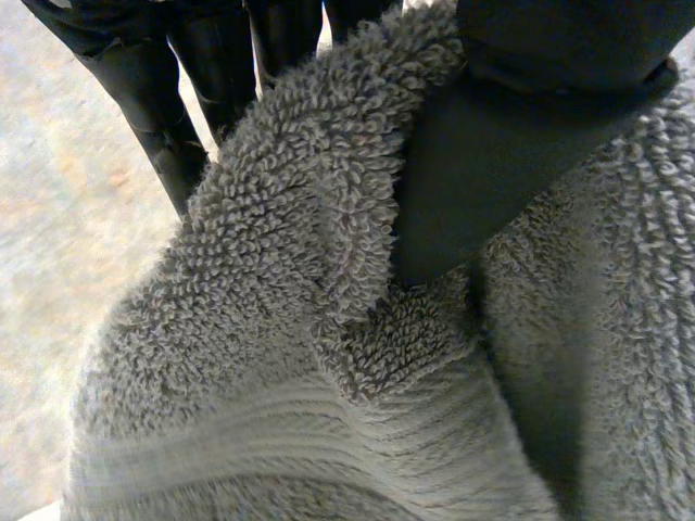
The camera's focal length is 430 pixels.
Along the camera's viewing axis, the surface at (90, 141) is 0.598 meters out.
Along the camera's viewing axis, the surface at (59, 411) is 0.593 meters out.
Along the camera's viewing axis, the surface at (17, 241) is 0.574 meters out.
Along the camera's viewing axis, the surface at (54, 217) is 0.587 meters out.
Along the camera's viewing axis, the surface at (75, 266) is 0.596 meters out.
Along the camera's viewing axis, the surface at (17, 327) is 0.574 meters out.
